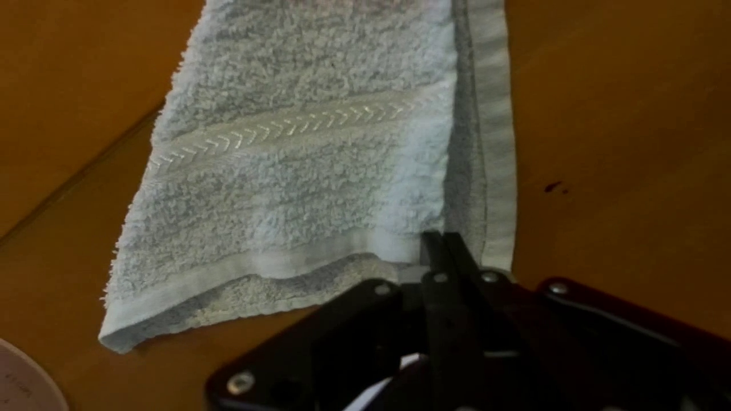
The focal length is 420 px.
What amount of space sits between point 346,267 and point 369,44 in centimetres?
10.7

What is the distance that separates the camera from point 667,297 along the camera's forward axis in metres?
0.221

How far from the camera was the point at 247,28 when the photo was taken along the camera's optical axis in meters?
0.164

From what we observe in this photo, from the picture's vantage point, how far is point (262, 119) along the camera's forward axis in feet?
0.596

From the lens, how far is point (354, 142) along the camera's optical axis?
18.6 cm

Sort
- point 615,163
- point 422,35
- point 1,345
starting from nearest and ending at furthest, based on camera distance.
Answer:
point 422,35
point 615,163
point 1,345

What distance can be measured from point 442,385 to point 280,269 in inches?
5.57

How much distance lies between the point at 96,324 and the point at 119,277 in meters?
0.058

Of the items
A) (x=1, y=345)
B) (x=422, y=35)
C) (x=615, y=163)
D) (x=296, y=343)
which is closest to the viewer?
(x=296, y=343)

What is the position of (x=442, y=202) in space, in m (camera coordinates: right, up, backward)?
(0.032, 0.003, -0.184)

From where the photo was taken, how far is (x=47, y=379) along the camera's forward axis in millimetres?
249

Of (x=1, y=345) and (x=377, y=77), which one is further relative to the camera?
(x=1, y=345)

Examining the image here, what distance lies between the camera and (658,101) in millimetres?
181

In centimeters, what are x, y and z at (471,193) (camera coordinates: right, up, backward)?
(4.8, 0.7, -19.7)

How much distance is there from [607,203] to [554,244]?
0.031 m

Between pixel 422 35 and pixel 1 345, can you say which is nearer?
pixel 422 35

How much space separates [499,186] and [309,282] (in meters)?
0.107

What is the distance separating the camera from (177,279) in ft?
0.682

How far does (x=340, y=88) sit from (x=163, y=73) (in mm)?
77

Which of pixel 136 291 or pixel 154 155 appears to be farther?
pixel 136 291

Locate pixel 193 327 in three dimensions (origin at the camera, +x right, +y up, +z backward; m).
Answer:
(-0.098, -0.066, -0.234)

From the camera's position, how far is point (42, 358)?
0.249 meters

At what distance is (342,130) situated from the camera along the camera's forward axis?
0.604 feet
